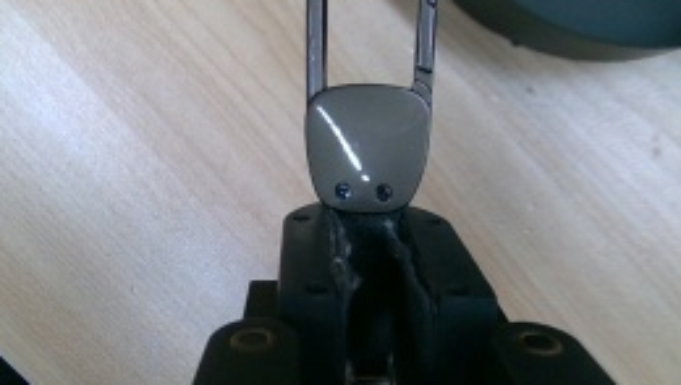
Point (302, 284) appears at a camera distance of 8.0cm.
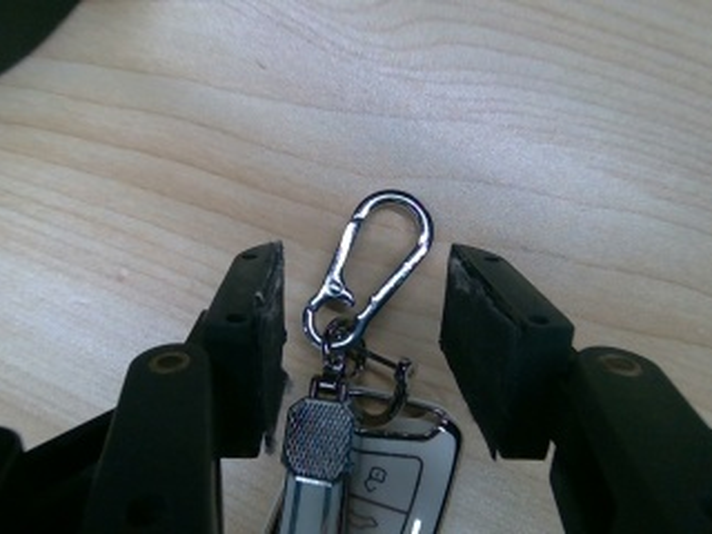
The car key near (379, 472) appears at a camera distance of 11.4cm.
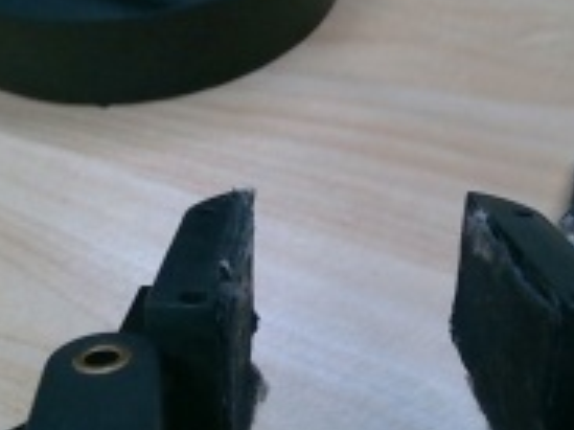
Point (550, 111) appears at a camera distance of 19.7cm.
